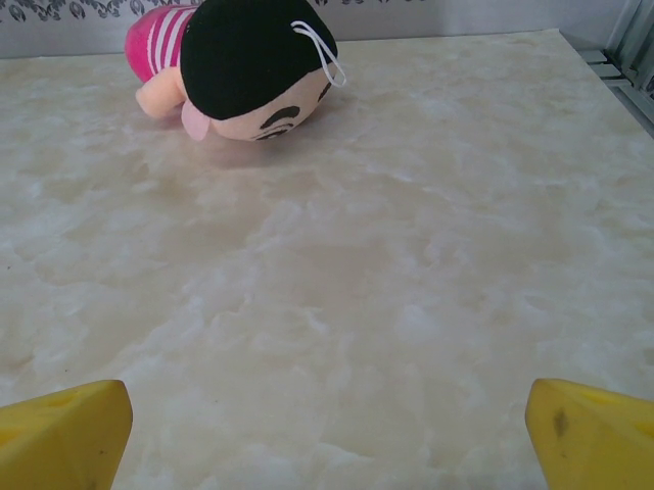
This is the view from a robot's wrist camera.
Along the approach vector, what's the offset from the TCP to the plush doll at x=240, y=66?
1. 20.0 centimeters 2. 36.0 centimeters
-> 1
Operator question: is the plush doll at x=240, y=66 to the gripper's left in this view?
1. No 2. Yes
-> 2
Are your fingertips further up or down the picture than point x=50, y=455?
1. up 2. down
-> 1
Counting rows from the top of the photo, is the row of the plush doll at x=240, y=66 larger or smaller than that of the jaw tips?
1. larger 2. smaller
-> 2
